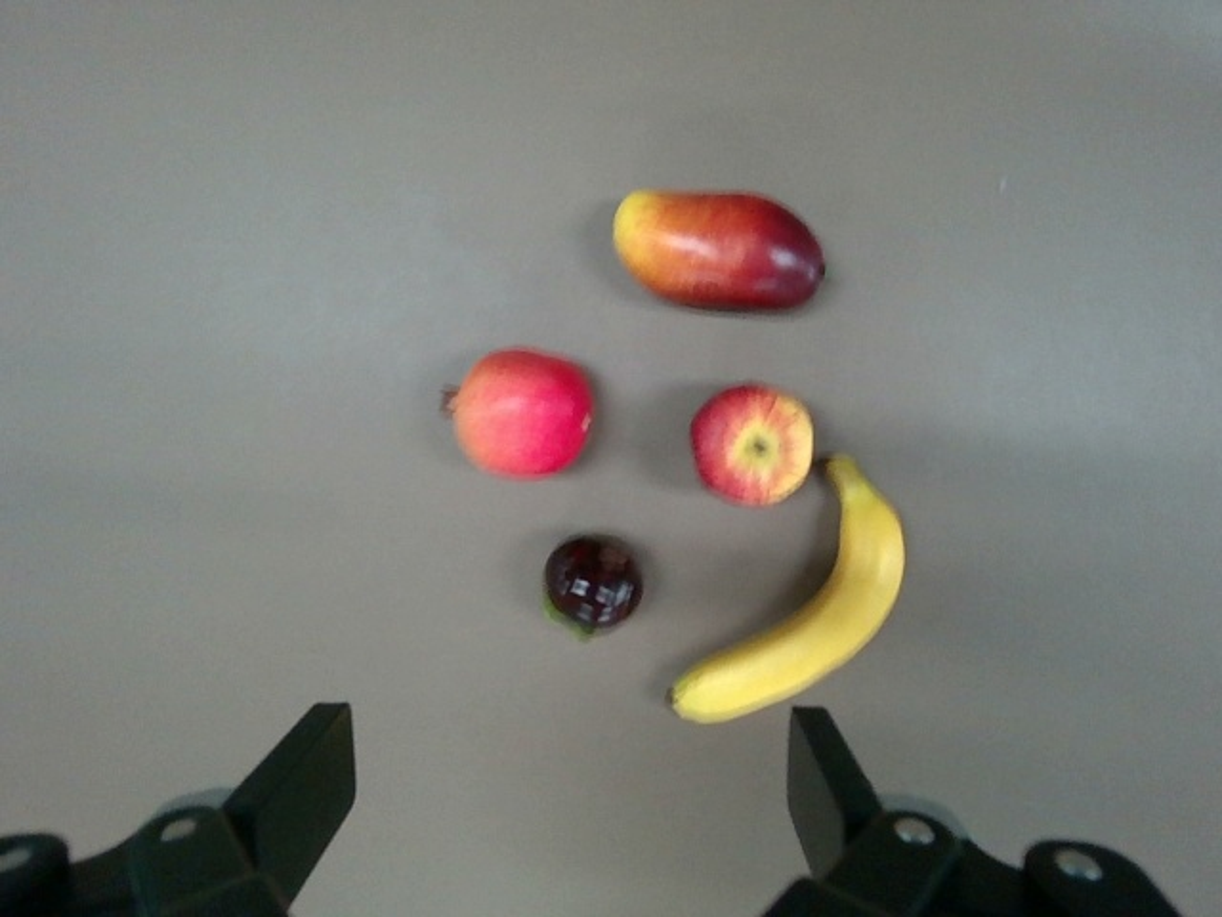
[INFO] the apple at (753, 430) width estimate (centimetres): 6.8
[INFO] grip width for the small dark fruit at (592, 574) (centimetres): 5.8
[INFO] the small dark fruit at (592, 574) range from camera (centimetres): 43.5
